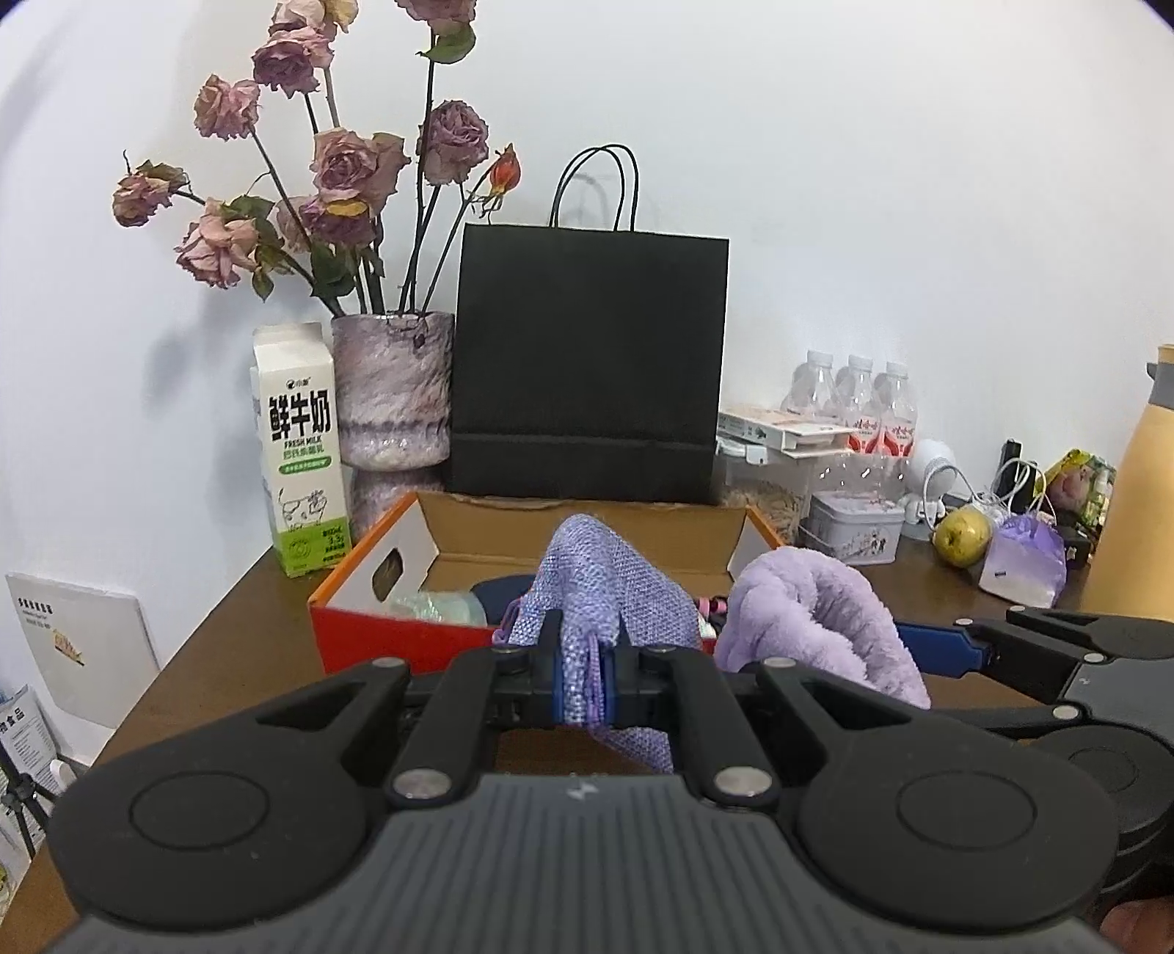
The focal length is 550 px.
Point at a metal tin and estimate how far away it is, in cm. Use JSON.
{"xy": [855, 524], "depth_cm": 54.1}
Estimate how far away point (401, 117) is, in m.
0.494
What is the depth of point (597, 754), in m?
0.293
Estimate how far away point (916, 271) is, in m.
0.595
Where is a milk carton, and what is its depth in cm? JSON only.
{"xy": [301, 447], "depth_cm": 44.5}
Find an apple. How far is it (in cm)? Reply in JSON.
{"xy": [962, 539], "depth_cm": 52.1}
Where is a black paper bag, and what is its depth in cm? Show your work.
Position in the image: (588, 366)
Edges: (577, 499), (594, 230)
Apparent size = sqrt((594 - 577)**2 + (499 - 230)**2) = 270 px
Physical size ~ 25.6 cm
Distance = focal length * physical size / apparent size = 550 * 25.6 / 270 = 52.1 cm
